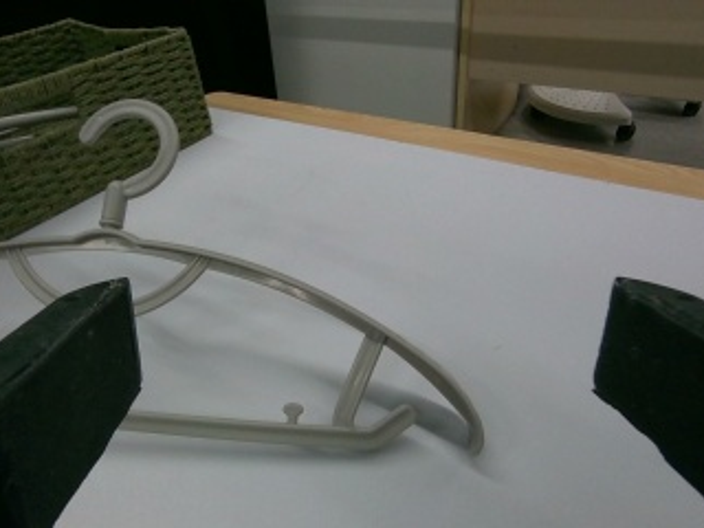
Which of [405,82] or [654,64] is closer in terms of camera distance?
[654,64]

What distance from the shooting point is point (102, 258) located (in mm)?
384

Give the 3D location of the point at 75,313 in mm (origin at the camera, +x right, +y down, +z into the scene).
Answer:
(-43, 8, 72)

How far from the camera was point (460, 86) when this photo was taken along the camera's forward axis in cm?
148.2

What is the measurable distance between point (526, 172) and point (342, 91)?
1338 millimetres

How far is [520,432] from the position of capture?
24.2 cm

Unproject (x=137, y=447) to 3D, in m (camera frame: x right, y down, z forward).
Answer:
(-0.114, 0.098, 0.246)

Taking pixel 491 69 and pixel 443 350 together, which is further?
pixel 491 69

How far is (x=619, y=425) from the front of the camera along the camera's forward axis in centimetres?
24.1

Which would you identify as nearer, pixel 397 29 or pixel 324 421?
pixel 324 421

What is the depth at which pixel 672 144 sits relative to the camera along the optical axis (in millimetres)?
1657

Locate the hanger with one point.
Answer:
(298, 291)

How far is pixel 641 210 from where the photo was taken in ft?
1.252

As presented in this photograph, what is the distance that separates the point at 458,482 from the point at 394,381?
64 millimetres

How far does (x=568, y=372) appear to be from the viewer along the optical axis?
26.8cm

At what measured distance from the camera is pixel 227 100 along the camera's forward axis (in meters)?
0.676

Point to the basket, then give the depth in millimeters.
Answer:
[23,155], 411 millimeters

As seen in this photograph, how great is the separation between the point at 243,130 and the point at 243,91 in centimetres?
109.4

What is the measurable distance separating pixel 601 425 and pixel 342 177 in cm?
30.4
